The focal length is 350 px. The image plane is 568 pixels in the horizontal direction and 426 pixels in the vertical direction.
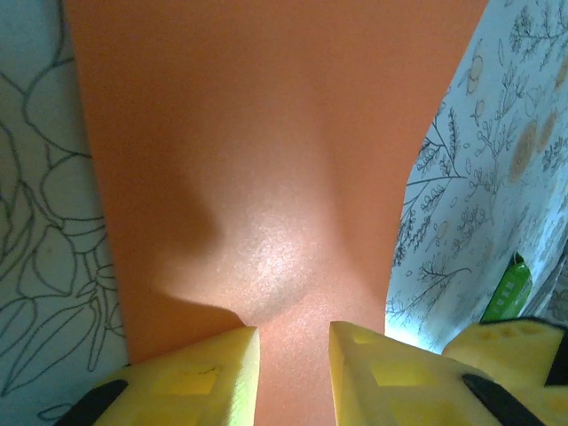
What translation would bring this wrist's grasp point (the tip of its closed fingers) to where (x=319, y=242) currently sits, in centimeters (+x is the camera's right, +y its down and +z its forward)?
(0.8, -2.6, 0.5)

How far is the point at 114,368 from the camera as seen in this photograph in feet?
0.22

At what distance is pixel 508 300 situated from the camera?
27.8 cm

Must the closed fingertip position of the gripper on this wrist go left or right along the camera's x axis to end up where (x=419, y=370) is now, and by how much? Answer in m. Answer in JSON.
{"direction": "right", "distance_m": 0.025}

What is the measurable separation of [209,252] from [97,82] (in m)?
0.04

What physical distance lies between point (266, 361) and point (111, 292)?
54mm

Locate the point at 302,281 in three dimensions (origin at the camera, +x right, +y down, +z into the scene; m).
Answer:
(0.004, 0.020, 0.099)

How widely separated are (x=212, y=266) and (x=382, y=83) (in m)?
0.07

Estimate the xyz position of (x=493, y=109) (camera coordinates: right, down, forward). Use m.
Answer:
(0.093, -0.047, 0.154)

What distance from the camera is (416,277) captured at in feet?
0.52

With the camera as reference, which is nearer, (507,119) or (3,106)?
(3,106)

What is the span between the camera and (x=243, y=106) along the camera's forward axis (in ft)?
0.22

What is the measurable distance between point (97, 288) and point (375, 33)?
8.5cm

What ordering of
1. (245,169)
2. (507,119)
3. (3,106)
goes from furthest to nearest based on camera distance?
1. (507,119)
2. (245,169)
3. (3,106)

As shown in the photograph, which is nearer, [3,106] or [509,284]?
[3,106]

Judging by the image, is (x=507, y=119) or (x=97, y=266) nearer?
(x=97, y=266)

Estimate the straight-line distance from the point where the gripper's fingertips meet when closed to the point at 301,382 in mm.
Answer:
33

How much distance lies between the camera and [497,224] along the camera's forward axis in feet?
0.73

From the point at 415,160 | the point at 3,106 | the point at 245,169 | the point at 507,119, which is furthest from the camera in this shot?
the point at 507,119

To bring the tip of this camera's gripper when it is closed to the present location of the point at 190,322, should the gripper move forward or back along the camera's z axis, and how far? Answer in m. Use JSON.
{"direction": "back", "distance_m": 0.017}

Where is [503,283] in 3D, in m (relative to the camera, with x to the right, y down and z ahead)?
(0.178, 0.058, 0.282)

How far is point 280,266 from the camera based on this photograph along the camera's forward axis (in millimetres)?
91

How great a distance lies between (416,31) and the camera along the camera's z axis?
0.321ft

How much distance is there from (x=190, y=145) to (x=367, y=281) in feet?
0.29

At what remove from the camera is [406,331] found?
0.565 ft

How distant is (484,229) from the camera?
20.5 cm

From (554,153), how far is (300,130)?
0.904ft
